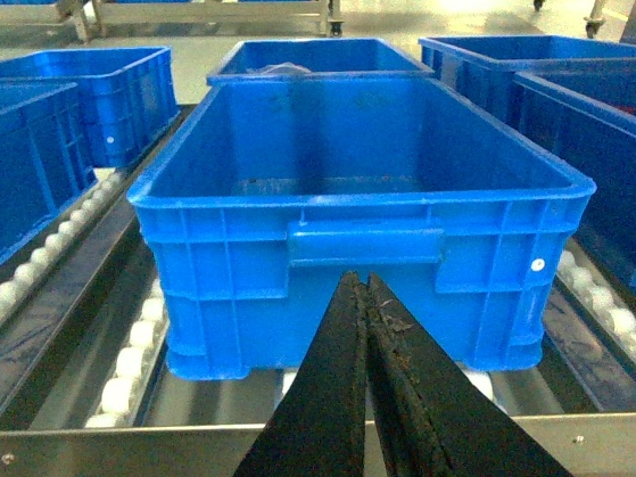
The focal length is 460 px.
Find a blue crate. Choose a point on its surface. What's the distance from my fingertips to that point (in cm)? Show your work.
Where the fingertips would meet: at (347, 315), depth: about 10.1 cm
Blue crate: at (290, 183), depth: about 73.5 cm
Ahead = object depth - fingertip depth = 73.5 - 10.1 = 63.4 cm
Right of the fingertips: about -3.4 cm
Down from the fingertips: about -6.9 cm
Total distance = sqrt(ahead^2 + right^2 + down^2) = sqrt(63.4^2 + (-3.4)^2 + (-6.9)^2) = 63.9 cm
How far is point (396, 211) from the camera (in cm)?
31.1
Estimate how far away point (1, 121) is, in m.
0.54
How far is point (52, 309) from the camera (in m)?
0.45
